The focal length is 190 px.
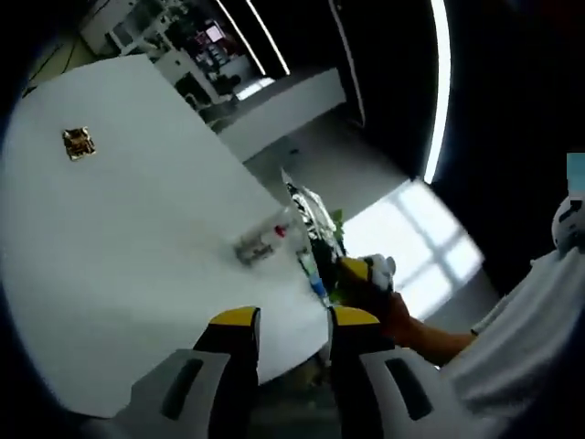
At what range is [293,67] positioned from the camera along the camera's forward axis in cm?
363.9

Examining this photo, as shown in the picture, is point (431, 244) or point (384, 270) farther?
point (431, 244)

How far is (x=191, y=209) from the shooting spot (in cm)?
40.3

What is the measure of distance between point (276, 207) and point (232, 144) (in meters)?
1.78

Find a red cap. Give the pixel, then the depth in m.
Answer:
(281, 230), 0.512 m

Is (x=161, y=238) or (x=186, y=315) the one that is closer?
(x=186, y=315)

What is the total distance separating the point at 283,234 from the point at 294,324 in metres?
0.28

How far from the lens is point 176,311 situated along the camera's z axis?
21.3cm

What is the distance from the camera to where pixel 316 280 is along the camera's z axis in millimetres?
969

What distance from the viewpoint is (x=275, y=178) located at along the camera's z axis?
132.13 inches

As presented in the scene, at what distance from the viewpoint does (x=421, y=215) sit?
2339mm

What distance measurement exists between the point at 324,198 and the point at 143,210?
278.6 cm

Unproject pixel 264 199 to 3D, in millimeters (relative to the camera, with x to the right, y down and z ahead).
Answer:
(-208, -131, 1267)

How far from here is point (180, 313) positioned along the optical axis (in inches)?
8.51

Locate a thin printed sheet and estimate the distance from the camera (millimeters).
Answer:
[308, 215], 213 millimeters

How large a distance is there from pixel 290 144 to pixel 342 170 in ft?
4.11

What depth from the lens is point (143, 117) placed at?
347mm

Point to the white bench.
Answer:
[119,247]

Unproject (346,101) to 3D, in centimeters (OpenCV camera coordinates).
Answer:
(97.4, -225.7, 314.7)

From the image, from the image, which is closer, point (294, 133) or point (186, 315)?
point (186, 315)
